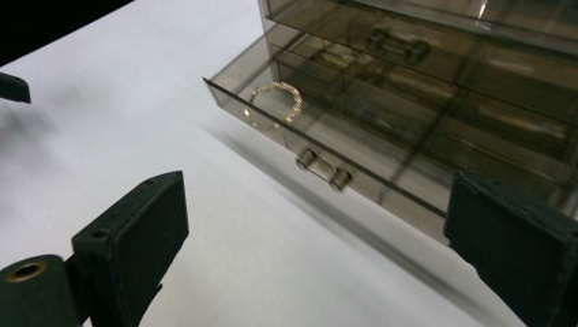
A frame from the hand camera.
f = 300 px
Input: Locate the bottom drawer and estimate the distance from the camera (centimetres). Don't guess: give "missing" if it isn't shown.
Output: <319, 146>, 17.1 centimeters
